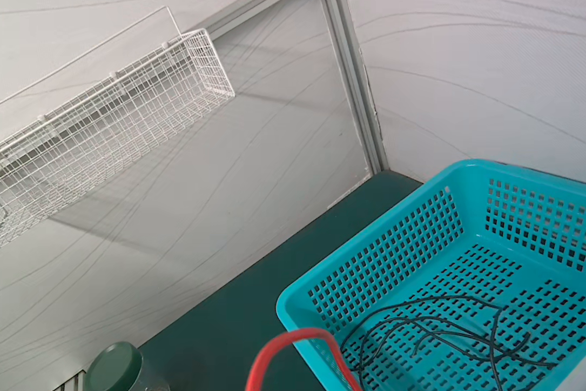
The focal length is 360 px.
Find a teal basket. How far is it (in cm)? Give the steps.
Location: (552, 246)
Endpoints: (419, 188), (575, 365)
Span in pixels = sqrt((575 - 419)**2 + (365 - 188)**2) = 236 px
Physical span ~ 26.7 cm
Depth = focal length * physical span / span in pixels = 360 * 26.7 / 236 = 40.7 cm
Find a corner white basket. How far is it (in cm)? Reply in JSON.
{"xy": [84, 140], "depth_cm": 56.3}
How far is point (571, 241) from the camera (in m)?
0.427
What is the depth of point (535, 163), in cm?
47.7
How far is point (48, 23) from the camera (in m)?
0.508
